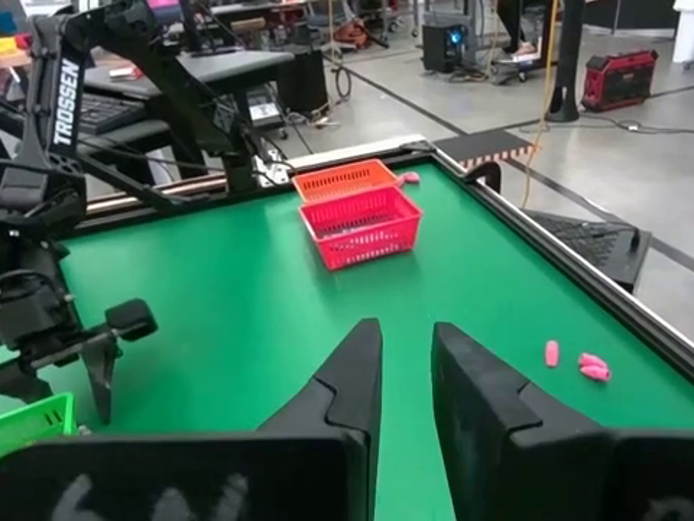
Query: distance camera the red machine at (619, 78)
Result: 3.39 metres
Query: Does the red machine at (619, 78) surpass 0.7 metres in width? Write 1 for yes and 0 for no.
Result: 0
